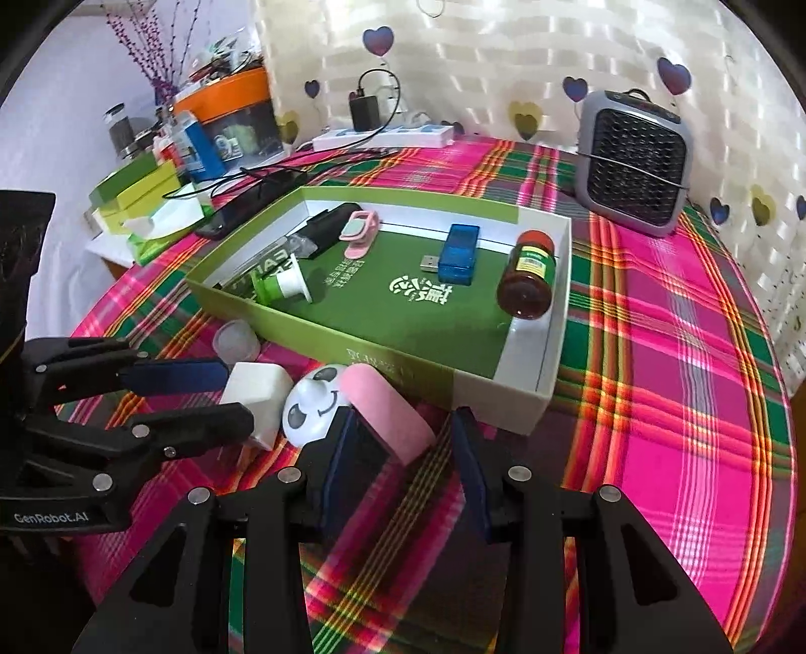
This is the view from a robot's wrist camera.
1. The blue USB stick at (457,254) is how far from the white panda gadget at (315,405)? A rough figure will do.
Measured point to point, the white panda gadget and the blue USB stick are 5 in apart.
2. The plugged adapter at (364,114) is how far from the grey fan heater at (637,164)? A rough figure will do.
Measured point to point, the grey fan heater and the plugged adapter are 17 in apart.
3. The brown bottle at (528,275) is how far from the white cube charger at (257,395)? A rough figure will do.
Measured point to point, the white cube charger and the brown bottle are 6 in apart.
